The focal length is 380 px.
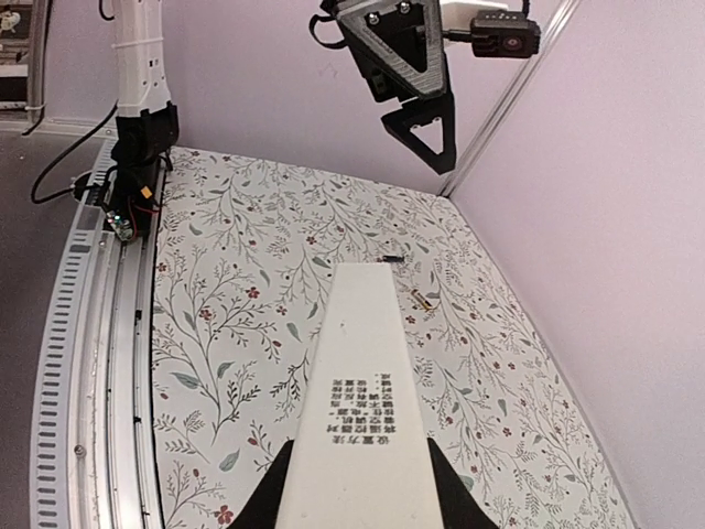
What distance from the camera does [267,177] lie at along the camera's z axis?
0.695 meters

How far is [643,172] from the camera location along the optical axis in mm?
553

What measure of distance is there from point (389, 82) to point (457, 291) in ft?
1.611

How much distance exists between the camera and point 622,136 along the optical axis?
590mm

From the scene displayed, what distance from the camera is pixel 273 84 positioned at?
67.0 centimetres

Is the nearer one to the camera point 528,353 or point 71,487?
point 71,487

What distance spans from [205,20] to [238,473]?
685 mm

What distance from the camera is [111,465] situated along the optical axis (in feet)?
0.870

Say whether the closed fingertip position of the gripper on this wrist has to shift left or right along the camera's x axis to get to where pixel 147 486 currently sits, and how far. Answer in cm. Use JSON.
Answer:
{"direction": "left", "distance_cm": 19.3}

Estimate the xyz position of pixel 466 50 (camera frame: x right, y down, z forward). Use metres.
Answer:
(0.251, -0.474, 0.725)

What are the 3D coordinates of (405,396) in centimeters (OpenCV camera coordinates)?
(1.2, 3.2, 8.6)

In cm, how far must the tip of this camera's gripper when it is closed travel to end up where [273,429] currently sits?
31.8

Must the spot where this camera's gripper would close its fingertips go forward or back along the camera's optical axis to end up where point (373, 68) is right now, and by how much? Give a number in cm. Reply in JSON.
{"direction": "forward", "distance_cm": 15.4}

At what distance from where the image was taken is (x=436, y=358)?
0.548m

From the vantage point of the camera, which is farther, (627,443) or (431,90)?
(627,443)

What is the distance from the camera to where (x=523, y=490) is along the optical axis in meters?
0.429

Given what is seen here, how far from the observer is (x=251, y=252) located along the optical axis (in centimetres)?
54.1

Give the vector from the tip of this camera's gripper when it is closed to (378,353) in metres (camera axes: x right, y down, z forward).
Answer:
(0.006, -0.027, 0.011)

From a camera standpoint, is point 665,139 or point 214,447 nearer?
point 214,447

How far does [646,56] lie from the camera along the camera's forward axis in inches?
20.57

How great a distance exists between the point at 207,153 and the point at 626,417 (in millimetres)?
949

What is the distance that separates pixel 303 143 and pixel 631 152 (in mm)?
691

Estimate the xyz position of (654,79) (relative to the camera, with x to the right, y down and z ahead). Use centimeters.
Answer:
(59.3, -35.9, 51.4)

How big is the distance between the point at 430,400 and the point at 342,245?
29.8 cm

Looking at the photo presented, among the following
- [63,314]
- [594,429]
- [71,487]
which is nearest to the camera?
[71,487]

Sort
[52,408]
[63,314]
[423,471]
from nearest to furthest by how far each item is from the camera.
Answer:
[423,471]
[52,408]
[63,314]

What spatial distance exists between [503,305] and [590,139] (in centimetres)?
40.4
